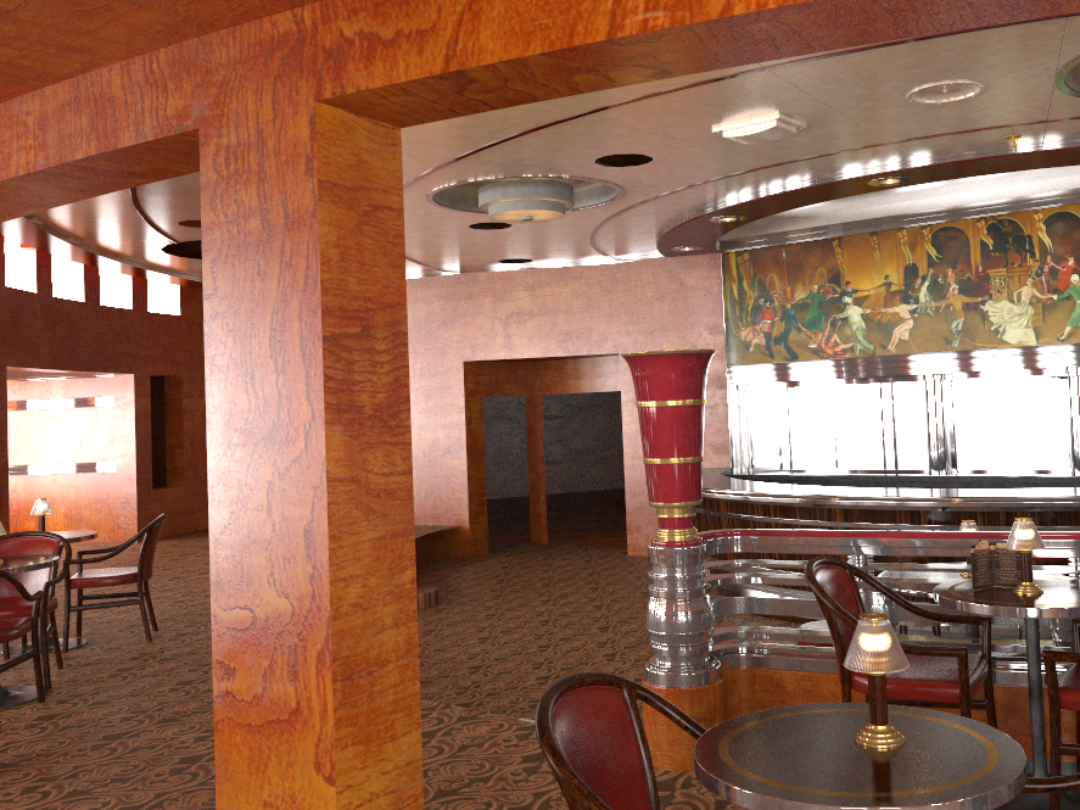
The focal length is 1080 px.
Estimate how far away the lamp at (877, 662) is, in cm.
218.4
